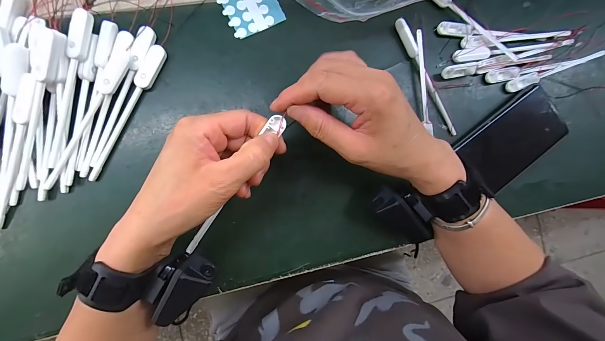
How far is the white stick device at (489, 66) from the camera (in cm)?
32.6
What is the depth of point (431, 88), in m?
0.31
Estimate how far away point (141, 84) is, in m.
0.27
